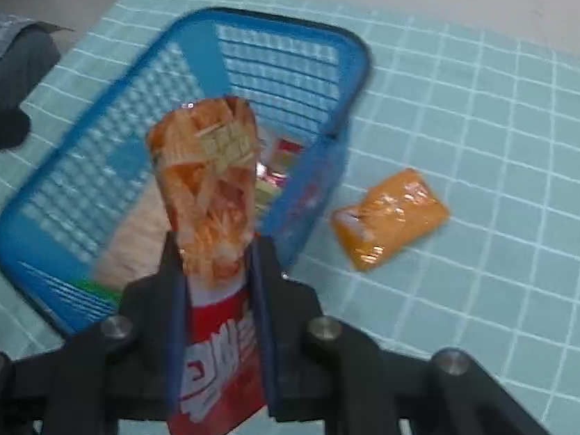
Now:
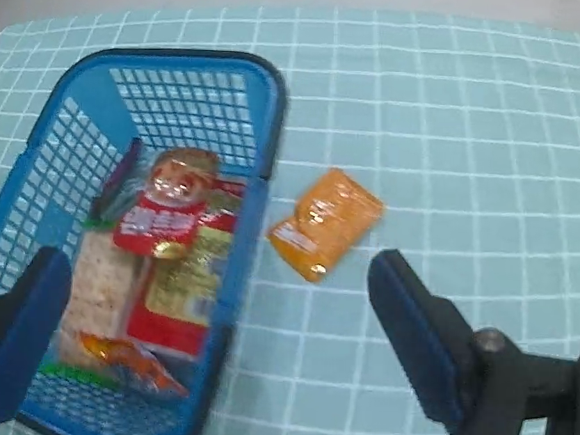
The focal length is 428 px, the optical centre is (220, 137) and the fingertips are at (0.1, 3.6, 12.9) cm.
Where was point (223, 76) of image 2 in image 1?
[319, 47]
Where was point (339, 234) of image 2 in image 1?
[398, 231]
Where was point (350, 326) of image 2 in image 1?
[384, 324]
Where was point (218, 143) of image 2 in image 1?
[304, 117]
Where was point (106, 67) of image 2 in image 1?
[214, 22]
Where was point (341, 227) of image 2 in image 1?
[402, 226]
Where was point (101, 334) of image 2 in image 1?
[142, 262]
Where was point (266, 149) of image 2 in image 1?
[338, 112]
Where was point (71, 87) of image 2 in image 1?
[179, 34]
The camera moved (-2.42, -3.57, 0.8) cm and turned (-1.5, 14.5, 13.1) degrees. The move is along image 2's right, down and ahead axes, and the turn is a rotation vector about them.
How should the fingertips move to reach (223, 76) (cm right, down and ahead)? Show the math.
Match in image 1: (319, 47)
Lens distortion: too large to triangulate
Depth by eye ≈ 29.8 cm
Right of the camera = (x - centre x) × depth / focal length = (223 - 220) × 29.8 / 428 = 0.2 cm
Down from the camera = (y - centre y) × depth / focal length = (76 - 137) × 29.8 / 428 = -4.2 cm
Offset = (right, down, depth) - fingertips = (0.2, -4.2, 29.8) - (0.1, 3.6, 12.9) = (0.1, -7.8, 16.9) cm
Between the fingers? no
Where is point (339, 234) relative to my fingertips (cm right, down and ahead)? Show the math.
Match in image 1: (398, 231)
Lens distortion: significant, but it mostly cancels in the depth
Corrected for the turn = (398, 231) rotated by (1.5, -14.5, -13.1) degrees = (295, 185)
Disparity in y = 185 - 234 = -49 px
Pixels from centre = 185 - 137 = 48 px
Depth = (focal length × move down - pixels from centre × move ahead) / disparity = (428 × (-3.57) - 48 × 0.8) / (-49) = (-1527.96 - 38.4) / (-49) = -1566.36 / (-49) = 32.0 cm
Right of the camera ≈ 9.3 cm
Down from the camera ≈ 7.6 cm
Offset = (right, down, depth) - fingertips = (9.3, 7.6, 32.0) - (0.1, 3.6, 12.9) = (9.2, 4.0, 19.1) cm
Between the fingers? no
